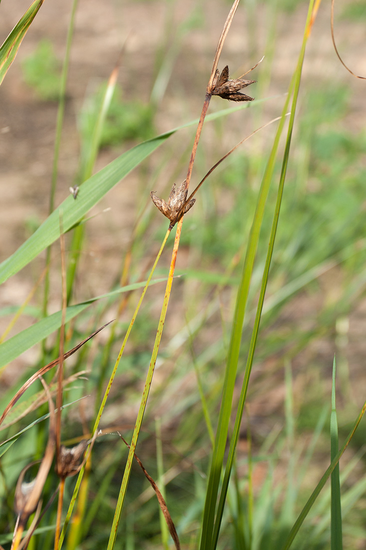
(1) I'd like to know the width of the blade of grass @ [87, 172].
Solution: 0.2in
